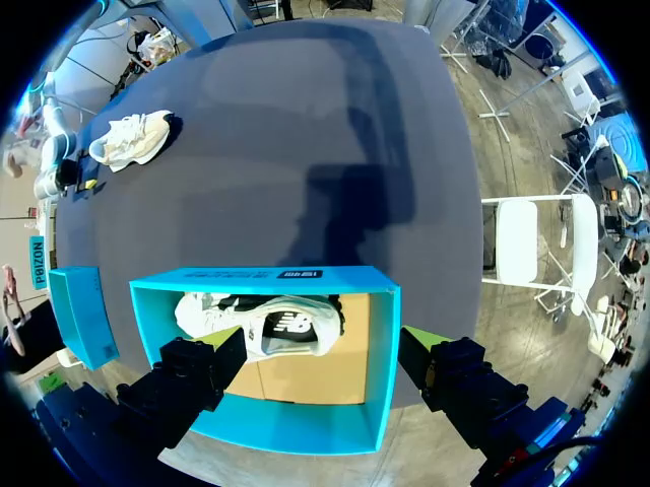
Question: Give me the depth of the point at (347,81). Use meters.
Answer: 0.329 m

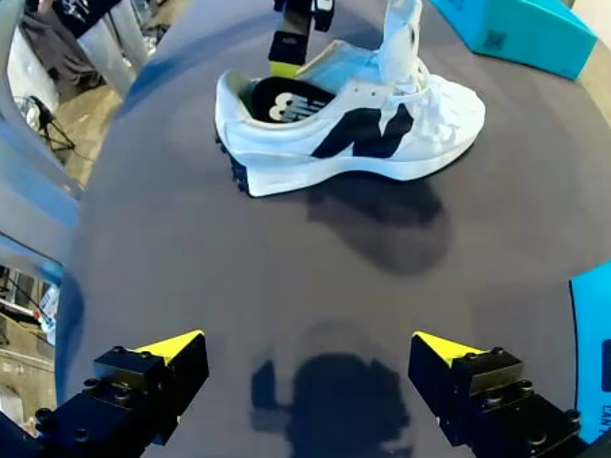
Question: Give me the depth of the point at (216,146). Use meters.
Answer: 0.331 m

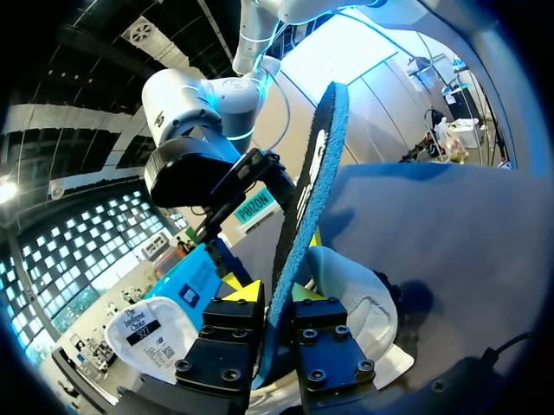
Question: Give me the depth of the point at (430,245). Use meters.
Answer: 0.158 m

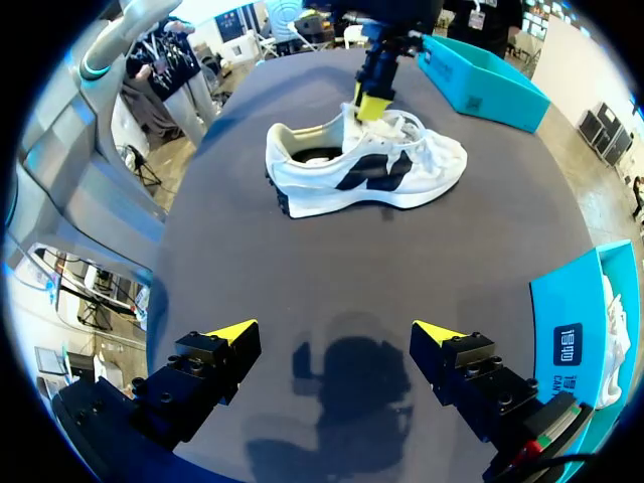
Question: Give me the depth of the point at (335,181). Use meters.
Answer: 0.232 m

